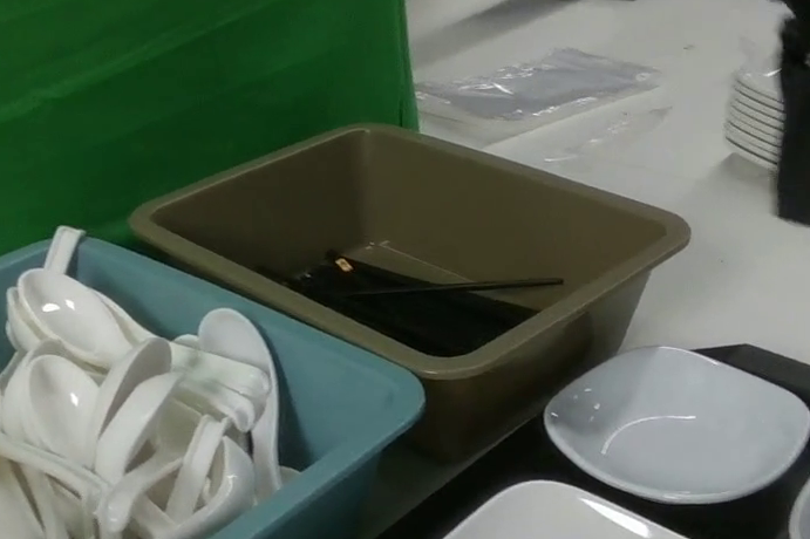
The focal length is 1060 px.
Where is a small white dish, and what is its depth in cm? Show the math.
Location: (669, 423)
Edge pixels: (567, 387), (785, 468)
Size in the image = √((785 - 567)² + (468 - 387)²) = 233 px
Real size ≈ 12.8 cm
Depth = focal length × real size / size in the image = 1060 × 12.8 / 233 = 58.2 cm
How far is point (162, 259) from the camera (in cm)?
68.6
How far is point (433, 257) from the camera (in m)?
0.787
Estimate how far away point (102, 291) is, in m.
0.640
